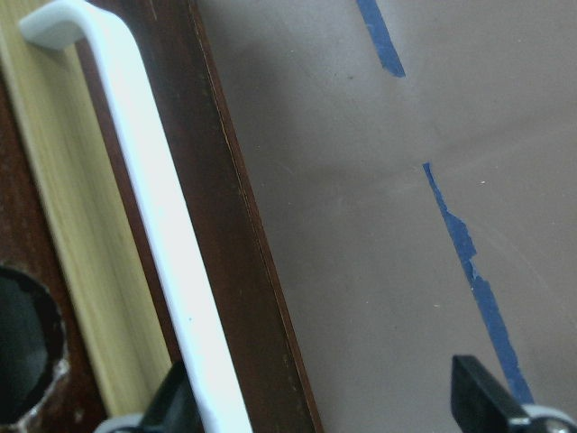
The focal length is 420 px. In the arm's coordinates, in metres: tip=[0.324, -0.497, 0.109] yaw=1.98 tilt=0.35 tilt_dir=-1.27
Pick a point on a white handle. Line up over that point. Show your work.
White handle: pixel (152, 199)
Going straight down, the gripper lands at: (370, 294)
Offset right in the picture ≈ -0.028 m
Offset up in the picture ≈ 0.067 m
Picture right, in the arm's axes = (cos(yaw), sin(yaw)) = (cos(1.98), sin(1.98)) = (-0.398, 0.917)
Picture up, in the arm's axes = (-sin(yaw), cos(yaw)) = (-0.917, -0.398)
Move = offset right * picture right + offset up * picture up = -0.028 * (-0.398, 0.917) + 0.067 * (-0.917, -0.398) = (-0.050, -0.052) m
Target = tip + move = (0.324, -0.497) + (-0.050, -0.052) = (0.274, -0.549) m
Distance to move = sqrt((-0.050)^2 + (-0.052)^2) = 0.072 m
Lined up to begin with (within 0.02 m)? 0.072 >= 0.02, so no
